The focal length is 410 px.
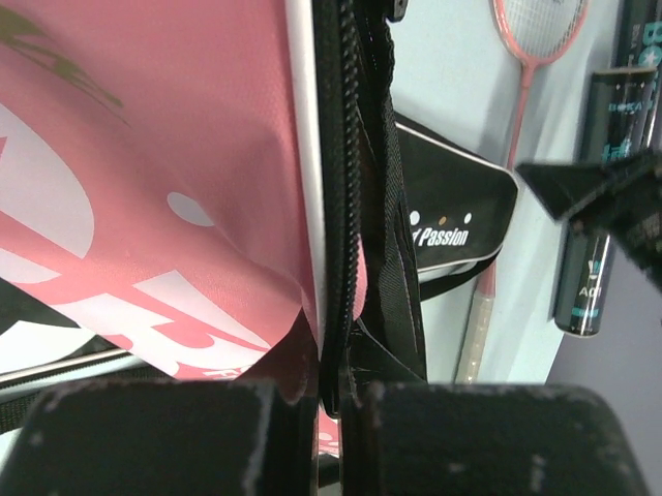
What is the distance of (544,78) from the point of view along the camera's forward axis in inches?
18.19

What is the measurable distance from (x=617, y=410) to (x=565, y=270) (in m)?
0.323

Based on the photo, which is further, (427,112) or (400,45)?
(427,112)

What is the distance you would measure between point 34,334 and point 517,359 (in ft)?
2.114

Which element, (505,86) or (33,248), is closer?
(33,248)

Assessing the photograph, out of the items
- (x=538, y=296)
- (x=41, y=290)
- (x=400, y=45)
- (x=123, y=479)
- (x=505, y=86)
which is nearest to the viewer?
(x=123, y=479)

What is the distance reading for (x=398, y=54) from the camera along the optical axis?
324 millimetres

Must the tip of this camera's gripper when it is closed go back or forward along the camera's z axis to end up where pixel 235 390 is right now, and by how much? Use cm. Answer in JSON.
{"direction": "back", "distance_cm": 11.5}

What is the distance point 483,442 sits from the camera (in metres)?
0.031

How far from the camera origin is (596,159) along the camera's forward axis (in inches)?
21.31

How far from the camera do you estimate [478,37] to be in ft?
1.233

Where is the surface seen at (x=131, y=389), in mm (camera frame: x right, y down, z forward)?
(-17, 12, 34)

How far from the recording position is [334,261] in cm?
8.3

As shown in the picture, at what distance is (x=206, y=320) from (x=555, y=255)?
0.583 metres

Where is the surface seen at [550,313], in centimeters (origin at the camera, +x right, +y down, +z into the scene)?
(36.2, 10.5, 67.3)

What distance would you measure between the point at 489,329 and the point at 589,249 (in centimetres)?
19.5

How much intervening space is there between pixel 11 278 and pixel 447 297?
0.403 meters

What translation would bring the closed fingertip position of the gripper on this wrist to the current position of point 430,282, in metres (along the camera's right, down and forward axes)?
(0.106, 0.017, 0.289)

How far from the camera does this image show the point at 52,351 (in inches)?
8.62

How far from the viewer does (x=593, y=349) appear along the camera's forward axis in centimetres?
76.4

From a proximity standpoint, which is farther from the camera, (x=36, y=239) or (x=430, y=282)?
(x=430, y=282)

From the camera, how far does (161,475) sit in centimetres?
3.0

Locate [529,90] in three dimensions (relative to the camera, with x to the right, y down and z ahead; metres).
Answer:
(0.218, -0.181, 0.450)

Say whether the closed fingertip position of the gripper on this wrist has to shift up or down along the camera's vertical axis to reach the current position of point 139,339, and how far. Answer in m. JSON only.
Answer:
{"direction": "down", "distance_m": 0.031}

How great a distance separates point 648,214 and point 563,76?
21.8cm

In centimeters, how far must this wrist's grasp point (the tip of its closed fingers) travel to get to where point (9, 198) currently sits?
13.9

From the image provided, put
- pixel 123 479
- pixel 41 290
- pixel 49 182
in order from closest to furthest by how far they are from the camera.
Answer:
pixel 123 479
pixel 49 182
pixel 41 290
